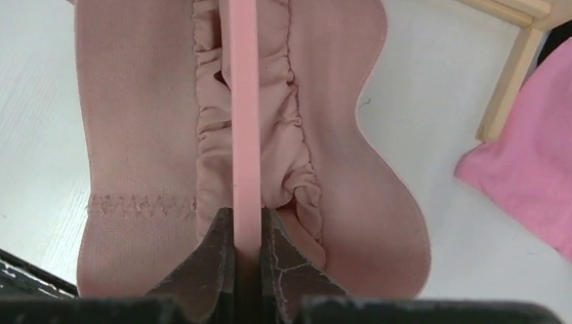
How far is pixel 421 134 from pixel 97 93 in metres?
0.40

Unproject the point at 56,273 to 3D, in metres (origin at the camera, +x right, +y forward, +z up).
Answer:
(-0.243, 0.451, -0.118)

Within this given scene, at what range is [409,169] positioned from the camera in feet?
1.58

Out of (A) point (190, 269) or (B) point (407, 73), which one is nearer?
(A) point (190, 269)

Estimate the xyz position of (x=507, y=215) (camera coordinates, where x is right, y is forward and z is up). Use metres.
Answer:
(0.236, 0.489, -0.058)

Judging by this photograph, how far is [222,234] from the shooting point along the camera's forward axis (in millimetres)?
115

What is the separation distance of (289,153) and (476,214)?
37.6 cm

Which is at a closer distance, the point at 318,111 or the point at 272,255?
the point at 272,255

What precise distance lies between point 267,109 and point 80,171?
0.36 m

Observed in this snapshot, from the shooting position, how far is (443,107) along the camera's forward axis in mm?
486

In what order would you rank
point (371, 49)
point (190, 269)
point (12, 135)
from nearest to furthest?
point (190, 269) → point (371, 49) → point (12, 135)

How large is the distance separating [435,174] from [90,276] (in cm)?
40.3

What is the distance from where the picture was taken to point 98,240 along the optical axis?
0.507 ft

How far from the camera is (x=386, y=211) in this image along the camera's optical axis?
0.17 metres

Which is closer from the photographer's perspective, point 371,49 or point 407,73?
point 371,49

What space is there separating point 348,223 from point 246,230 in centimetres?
7.1

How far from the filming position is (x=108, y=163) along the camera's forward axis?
15.8 cm

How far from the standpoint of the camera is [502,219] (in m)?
0.49

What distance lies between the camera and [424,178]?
1.584ft

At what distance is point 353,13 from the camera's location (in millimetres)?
158

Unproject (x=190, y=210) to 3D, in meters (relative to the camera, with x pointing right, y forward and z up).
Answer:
(-0.036, 0.163, -0.018)

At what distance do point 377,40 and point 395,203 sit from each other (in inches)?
2.32

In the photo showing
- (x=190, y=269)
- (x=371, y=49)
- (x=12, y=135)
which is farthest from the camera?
(x=12, y=135)
